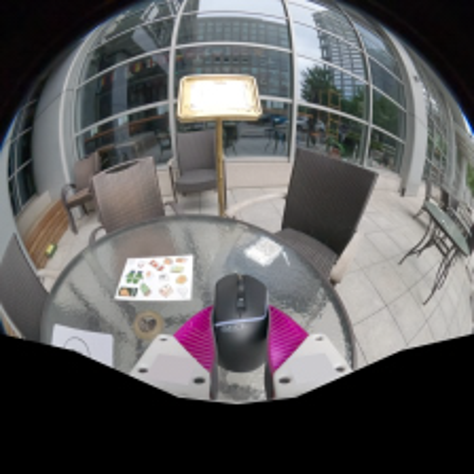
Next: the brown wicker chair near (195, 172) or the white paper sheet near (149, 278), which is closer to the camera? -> the white paper sheet
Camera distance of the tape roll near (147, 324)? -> 34.0 cm
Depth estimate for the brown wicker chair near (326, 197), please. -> 95.1 cm
